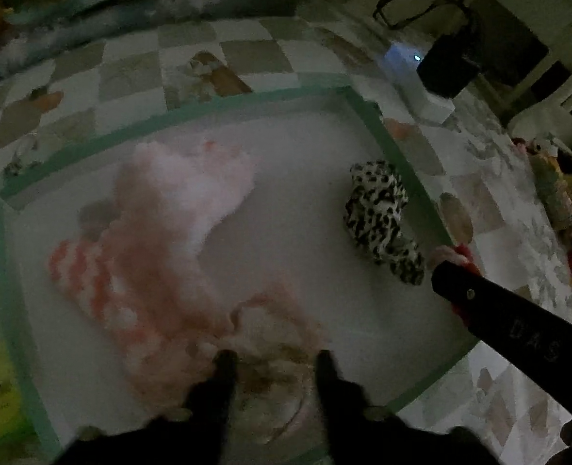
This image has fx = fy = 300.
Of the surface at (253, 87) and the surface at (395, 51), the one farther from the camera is the surface at (395, 51).
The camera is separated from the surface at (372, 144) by 23.2 centimetres.
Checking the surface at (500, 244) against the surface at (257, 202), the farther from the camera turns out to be the surface at (500, 244).
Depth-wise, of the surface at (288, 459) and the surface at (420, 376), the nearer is the surface at (288, 459).
